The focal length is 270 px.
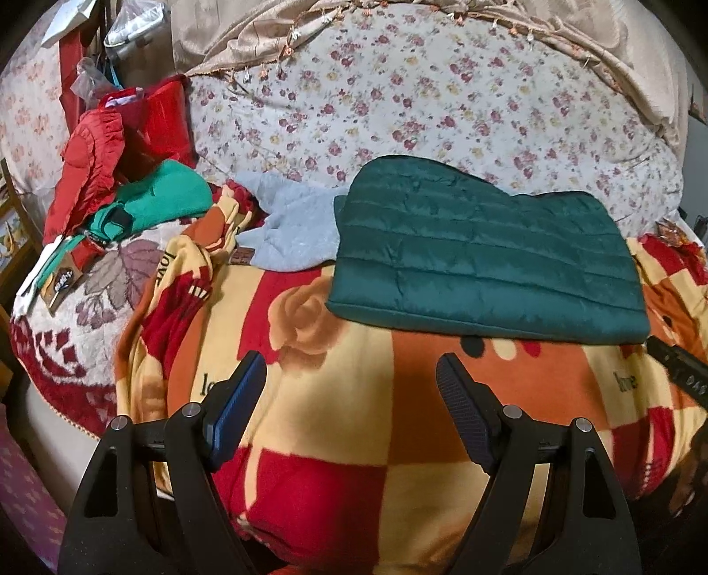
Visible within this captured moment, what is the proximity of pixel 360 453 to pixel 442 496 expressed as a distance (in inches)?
3.20

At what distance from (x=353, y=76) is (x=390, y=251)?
45.9 centimetres

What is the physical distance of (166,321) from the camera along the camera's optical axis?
0.284 metres

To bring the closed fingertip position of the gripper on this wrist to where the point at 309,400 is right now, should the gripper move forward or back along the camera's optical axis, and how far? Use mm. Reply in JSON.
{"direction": "forward", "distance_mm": 95}

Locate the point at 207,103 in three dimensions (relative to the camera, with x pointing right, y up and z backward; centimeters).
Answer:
(-36.8, 47.8, -50.5)

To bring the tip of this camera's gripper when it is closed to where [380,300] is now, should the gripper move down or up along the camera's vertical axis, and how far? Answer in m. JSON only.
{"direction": "up", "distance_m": 0.025}

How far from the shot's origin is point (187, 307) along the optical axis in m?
0.299

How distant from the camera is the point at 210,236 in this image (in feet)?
1.315

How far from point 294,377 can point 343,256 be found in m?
0.126

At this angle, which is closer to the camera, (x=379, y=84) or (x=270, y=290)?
(x=270, y=290)

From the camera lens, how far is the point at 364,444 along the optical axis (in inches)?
7.87

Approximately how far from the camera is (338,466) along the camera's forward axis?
186mm

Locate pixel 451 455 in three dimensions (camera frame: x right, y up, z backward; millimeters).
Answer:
(85, -140, -188)

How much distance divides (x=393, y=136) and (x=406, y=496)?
1.864 feet

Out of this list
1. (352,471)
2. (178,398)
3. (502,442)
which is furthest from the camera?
(178,398)

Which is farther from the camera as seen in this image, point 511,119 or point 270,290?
point 511,119

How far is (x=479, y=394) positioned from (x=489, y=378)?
0.190 meters

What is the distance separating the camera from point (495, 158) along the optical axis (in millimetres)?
452

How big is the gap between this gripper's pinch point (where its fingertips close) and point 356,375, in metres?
0.120

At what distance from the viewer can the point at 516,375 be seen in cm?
23.4

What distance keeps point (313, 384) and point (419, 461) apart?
4.63 inches

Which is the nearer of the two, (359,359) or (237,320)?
(359,359)

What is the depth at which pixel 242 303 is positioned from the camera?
329 millimetres

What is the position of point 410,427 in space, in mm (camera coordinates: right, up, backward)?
(51, -119, -209)

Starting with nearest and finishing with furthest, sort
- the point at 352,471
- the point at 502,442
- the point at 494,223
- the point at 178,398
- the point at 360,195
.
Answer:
the point at 502,442, the point at 352,471, the point at 178,398, the point at 494,223, the point at 360,195

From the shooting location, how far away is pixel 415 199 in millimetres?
313

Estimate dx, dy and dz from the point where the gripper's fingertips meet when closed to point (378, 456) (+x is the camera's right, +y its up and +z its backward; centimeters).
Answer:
(2.3, -10.2, -6.2)
